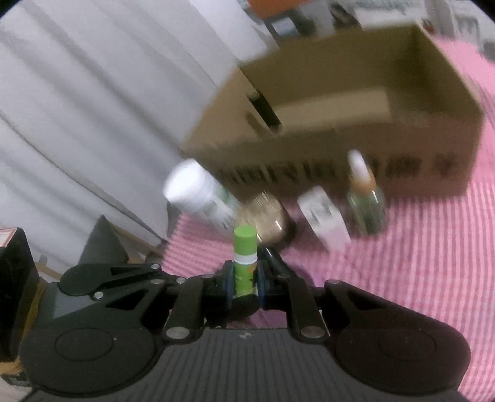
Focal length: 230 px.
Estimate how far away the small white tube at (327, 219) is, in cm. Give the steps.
Physical span ≈ 2.8 cm
Edge pixels: (312, 229), (340, 211)
Apparent span = sqrt((340 - 312)^2 + (229 - 211)^2) = 33 px
Depth = focal length * physical span / apparent span = 230 * 2.8 / 33 = 19.5 cm
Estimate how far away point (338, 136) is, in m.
0.161
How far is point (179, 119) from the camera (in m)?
1.190
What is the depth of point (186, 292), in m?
0.080
